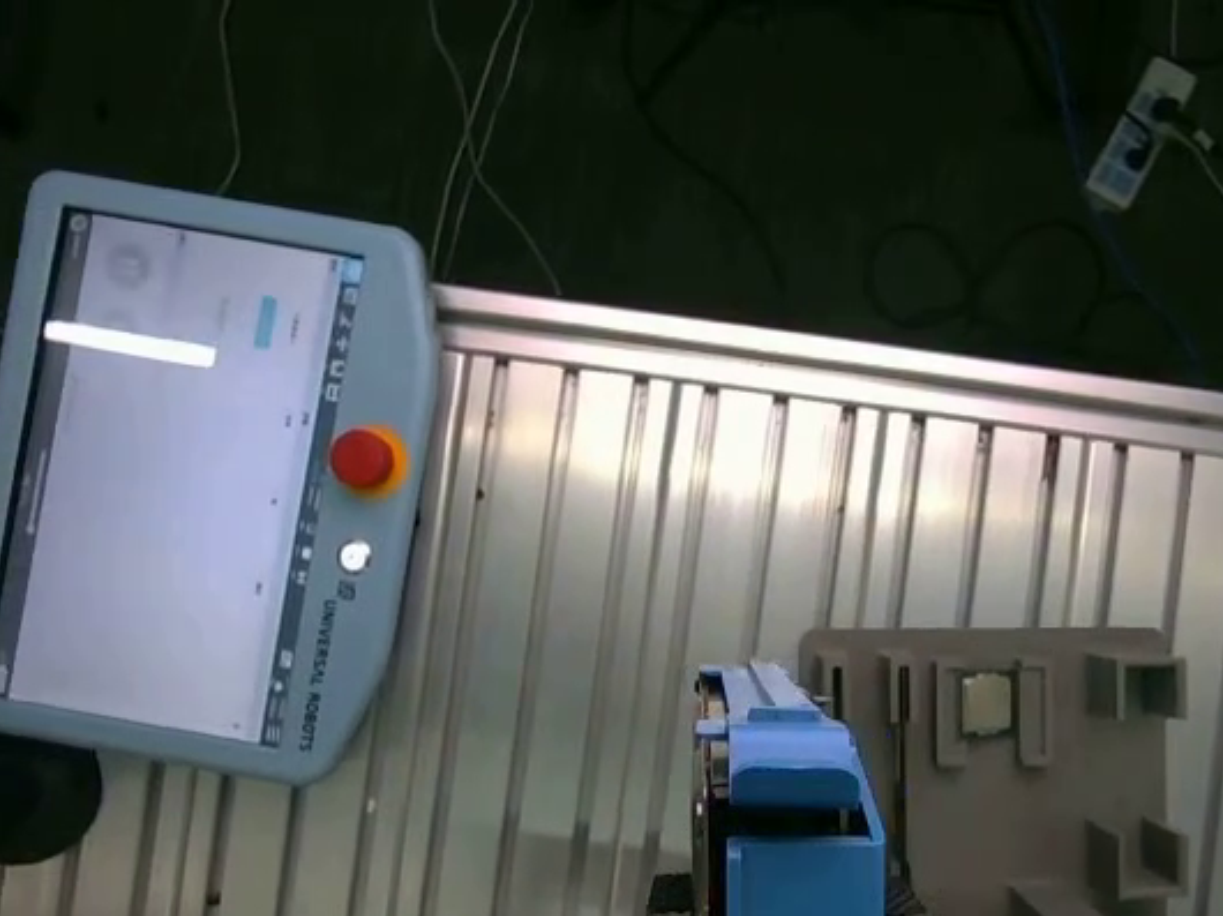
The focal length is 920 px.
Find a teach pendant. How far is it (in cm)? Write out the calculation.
Pixel: (188, 485)
Edges: (154, 758), (247, 203)
Size in pixels = √((247 − 154)² + (758 − 203)²) = 563 px
Actual size ≈ 29.5 cm
Distance from the camera = focal length × actual size / size in pixels = 920 × 29.5 / 563 = 48.2 cm
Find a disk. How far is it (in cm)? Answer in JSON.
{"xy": [785, 859], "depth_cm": 11.4}
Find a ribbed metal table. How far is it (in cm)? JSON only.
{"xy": [584, 603], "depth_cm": 51.6}
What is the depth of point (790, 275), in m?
1.37
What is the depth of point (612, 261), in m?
1.36
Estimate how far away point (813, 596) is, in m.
0.52
